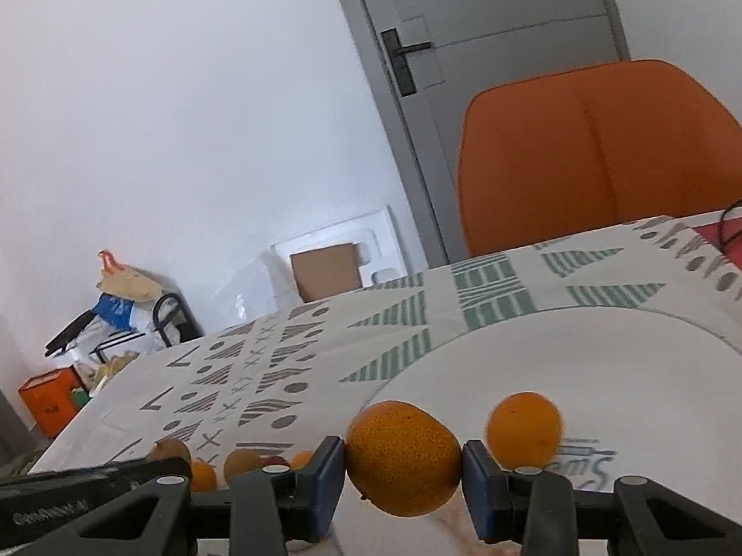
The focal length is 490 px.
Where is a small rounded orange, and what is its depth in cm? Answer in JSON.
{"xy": [204, 479], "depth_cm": 28.4}
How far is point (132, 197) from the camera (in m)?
1.663
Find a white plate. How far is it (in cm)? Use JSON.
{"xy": [652, 396], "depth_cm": 22.8}
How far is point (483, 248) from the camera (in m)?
0.634
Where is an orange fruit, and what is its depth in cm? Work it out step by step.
Location: (524, 426)
Edges: (485, 433), (562, 427)
Size in pixels = √((562 − 485)² + (433 − 427)²) = 77 px
Physical size ≈ 3.7 cm
Distance = focal length × physical size ÷ size in pixels = 490 × 3.7 ÷ 77 = 23.5 cm
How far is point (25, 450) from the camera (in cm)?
214.0
